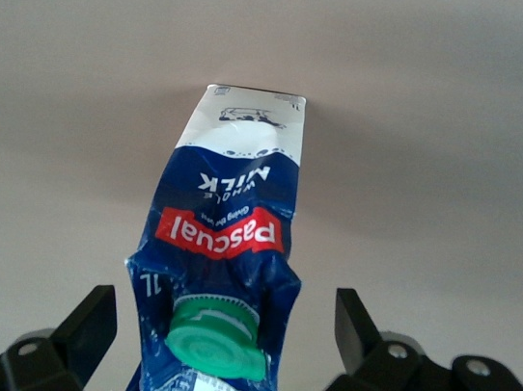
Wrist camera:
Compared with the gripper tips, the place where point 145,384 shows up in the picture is lower.
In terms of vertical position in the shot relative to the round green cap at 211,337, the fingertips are further up.
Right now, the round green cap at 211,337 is 1.9 in from the gripper tips.
